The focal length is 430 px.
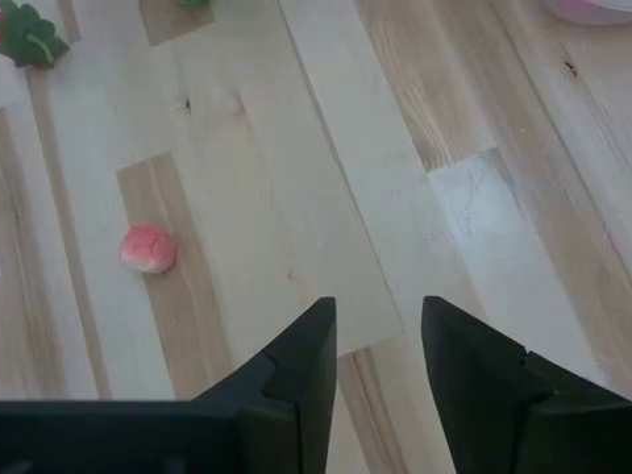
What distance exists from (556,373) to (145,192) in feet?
0.832

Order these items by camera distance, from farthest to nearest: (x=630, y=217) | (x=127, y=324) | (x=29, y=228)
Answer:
(x=29, y=228) → (x=127, y=324) → (x=630, y=217)

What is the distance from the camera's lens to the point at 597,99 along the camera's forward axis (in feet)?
0.778

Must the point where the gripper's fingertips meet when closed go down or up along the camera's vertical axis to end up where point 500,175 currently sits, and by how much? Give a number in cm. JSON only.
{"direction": "up", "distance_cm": 5.4}

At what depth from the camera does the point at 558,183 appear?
232 mm

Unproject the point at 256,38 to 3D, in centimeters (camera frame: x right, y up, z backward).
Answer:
(-3.8, 12.7, -27.7)

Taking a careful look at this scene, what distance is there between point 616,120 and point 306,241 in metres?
0.191

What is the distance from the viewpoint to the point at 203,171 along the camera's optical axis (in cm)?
26.5

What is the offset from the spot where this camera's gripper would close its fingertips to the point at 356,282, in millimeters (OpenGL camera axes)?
(6, -6, -131)

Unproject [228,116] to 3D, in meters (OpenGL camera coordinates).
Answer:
(-0.054, 0.075, -0.270)

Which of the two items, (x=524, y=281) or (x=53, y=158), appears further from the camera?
(x=53, y=158)

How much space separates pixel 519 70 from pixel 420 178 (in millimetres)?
89

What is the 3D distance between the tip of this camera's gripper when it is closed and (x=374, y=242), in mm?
136

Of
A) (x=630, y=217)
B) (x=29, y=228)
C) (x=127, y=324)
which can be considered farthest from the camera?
(x=29, y=228)

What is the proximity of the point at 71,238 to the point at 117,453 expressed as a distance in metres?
0.269

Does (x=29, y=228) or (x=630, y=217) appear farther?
(x=29, y=228)

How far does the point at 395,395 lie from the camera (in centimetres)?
22.6

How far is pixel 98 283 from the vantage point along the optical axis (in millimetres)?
263

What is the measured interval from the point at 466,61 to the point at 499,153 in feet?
0.201

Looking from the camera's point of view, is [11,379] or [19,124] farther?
[19,124]

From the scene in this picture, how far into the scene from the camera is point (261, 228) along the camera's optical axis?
0.253 m

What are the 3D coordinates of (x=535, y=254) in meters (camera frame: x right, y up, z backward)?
(0.120, -0.010, -0.227)

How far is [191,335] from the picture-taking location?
248mm

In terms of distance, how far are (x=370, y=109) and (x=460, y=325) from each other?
0.196 m

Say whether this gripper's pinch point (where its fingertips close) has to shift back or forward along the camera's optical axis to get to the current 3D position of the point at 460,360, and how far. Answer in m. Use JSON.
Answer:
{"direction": "back", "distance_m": 0.031}

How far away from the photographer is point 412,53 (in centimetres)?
25.9

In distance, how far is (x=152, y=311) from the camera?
0.254 meters
